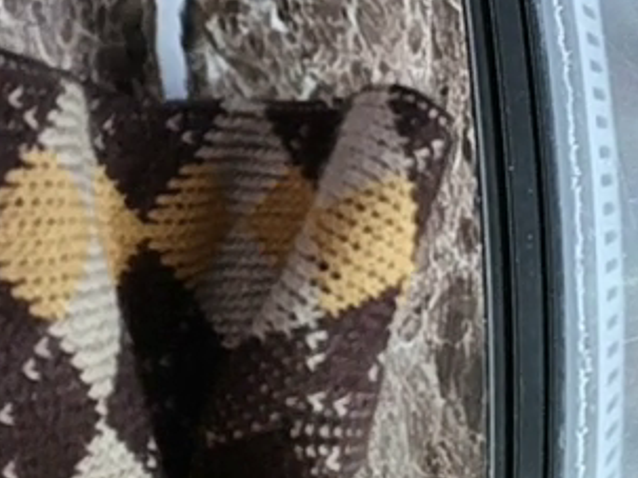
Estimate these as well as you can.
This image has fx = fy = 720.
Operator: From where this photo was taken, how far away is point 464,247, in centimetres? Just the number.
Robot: 17.3
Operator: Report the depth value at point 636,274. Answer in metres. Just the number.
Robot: 0.299
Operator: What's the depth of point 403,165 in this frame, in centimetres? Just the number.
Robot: 7.9
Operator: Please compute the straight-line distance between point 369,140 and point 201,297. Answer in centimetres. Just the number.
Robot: 3.1
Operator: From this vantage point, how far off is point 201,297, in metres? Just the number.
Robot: 0.093
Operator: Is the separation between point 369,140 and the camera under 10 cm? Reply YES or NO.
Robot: YES
